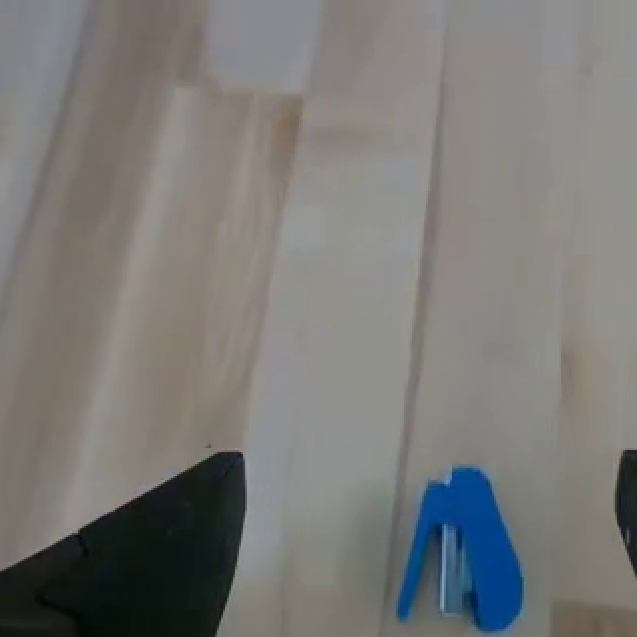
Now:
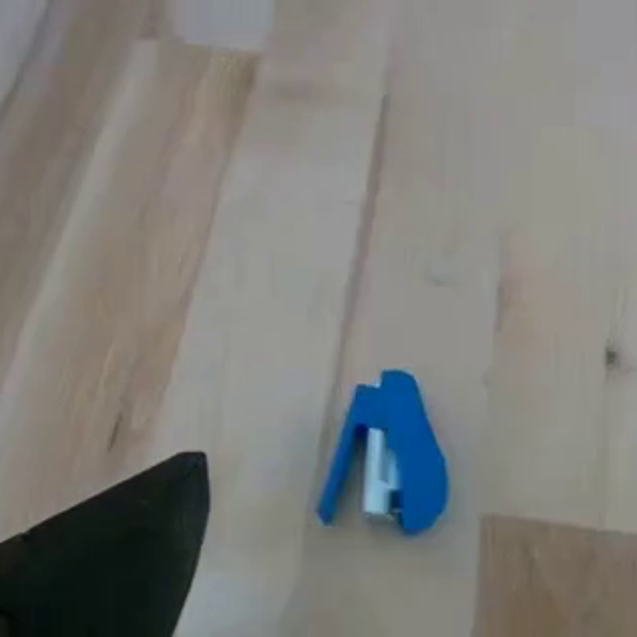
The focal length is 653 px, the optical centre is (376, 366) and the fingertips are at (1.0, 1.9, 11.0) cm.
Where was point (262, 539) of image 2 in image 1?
[339, 631]
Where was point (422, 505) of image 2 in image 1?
[501, 612]
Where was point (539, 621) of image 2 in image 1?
out of view
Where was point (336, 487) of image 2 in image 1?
[413, 586]
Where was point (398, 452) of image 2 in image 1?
[472, 551]
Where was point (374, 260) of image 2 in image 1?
[434, 333]
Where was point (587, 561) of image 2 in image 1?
out of view
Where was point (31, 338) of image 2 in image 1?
[97, 429]
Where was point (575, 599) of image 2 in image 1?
out of view
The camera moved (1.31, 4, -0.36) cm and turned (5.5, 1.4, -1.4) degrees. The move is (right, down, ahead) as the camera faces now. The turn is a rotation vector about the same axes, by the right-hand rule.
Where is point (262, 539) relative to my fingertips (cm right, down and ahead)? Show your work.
Same point in image 1: (339, 631)
Lens distortion: small
Without the rotation = (339, 631) rotated by (-5.5, -1.4, 1.4) degrees = (313, 707)
Disparity in y = 707 - 539 = 168 px
Pixels from centre = 707 - 366 = 341 px
Depth = (focal length * move down - pixels from centre * move ahead) / disparity = (653 * 4 - 341 * (-0.36)) / 168 = (2612 - (-122.76)) / 168 = 2734.76 / 168 = 16.3 cm
Right of the camera = (x - centre x) * depth / focal length = (262 - 376) * 16.3 / 653 = -2.8 cm
Down from the camera = (y - centre y) * depth / focal length = (539 - 366) * 16.3 / 653 = 4.3 cm
Offset = (right, down, depth) - fingertips = (-2.8, 4.3, 16.3) - (1.0, 1.9, 11.0) = (-3.8, 2.4, 5.3) cm
Between the fingers? no
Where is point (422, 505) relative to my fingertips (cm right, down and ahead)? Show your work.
Same point in image 1: (501, 612)
Lens distortion: small
Without the rotation = (501, 612) rotated by (-5.5, -1.4, 1.4) degrees = (482, 688)
Disparity in y = 688 - 505 = 183 px
Pixels from centre = 688 - 366 = 322 px
Depth = (focal length * move down - pixels from centre * move ahead) / disparity = (653 * 4 - 322 * (-0.36)) / 183 = (2612 - (-115.92)) / 183 = 2727.92 / 183 = 14.9 cm
Right of the camera = (x - centre x) * depth / focal length = (422 - 376) * 14.9 / 653 = 1.0 cm
Down from the camera = (y - centre y) * depth / focal length = (505 - 366) * 14.9 / 653 = 3.2 cm
Offset = (right, down, depth) - fingertips = (1.0, 3.2, 14.9) - (1.0, 1.9, 11.0) = (0.0, 1.3, 3.9) cm
Between the fingers? no
